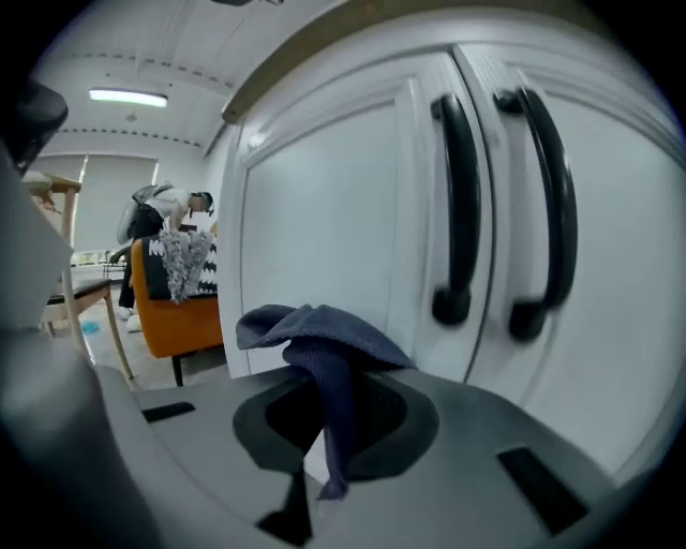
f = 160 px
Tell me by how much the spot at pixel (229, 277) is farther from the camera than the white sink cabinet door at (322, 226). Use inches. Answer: Around 3.5 inches, I think.
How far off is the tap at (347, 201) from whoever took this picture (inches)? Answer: I can't spot any tap.
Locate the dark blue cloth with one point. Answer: (319, 340)
